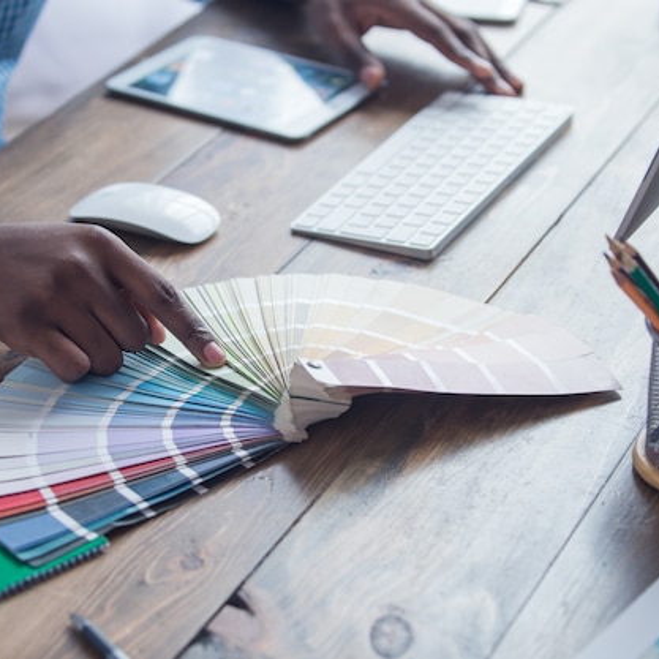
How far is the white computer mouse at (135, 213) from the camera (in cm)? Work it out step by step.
Edges: (80, 199), (218, 228)
True size ≈ 14.4 cm
Size in pixels = √((218 − 80)² + (228 − 199)²) = 141 px
Focal length ≈ 1200 px
Depth = focal length × true size / size in pixels = 1200 × 14.4 / 141 = 122.6 cm
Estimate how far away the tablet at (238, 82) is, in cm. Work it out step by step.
Edges: (107, 81), (368, 96)
True size ≈ 32.5 cm
Size in pixels = √((368 − 107)² + (96 − 81)²) = 261 px
Depth = focal length × true size / size in pixels = 1200 × 32.5 / 261 = 149.4 cm
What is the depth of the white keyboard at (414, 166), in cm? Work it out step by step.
Edges: (291, 230), (572, 111)
True size ≈ 32.8 cm
Size in pixels = √((572 − 291)² + (230 − 111)²) = 305 px
Depth = focal length × true size / size in pixels = 1200 × 32.8 / 305 = 129.0 cm
